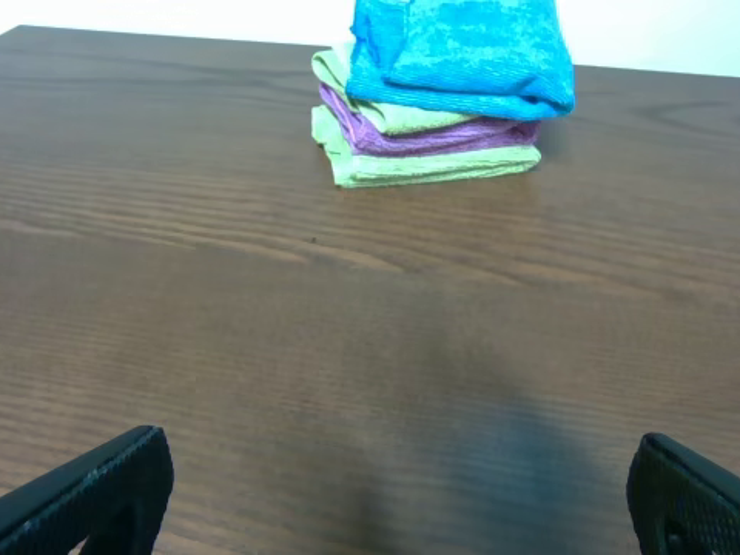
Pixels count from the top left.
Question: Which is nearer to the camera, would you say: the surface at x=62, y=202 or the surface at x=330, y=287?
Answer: The surface at x=330, y=287.

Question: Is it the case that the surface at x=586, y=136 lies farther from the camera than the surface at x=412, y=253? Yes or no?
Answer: Yes.

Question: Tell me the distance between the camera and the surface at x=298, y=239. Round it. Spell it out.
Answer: Thirty-four centimetres.

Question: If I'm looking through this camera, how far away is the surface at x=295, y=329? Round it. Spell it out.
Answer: Twenty-eight centimetres.

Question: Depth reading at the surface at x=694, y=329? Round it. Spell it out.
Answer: Twenty-eight centimetres.

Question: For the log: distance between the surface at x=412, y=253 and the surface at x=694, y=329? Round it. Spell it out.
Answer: Seventeen centimetres.

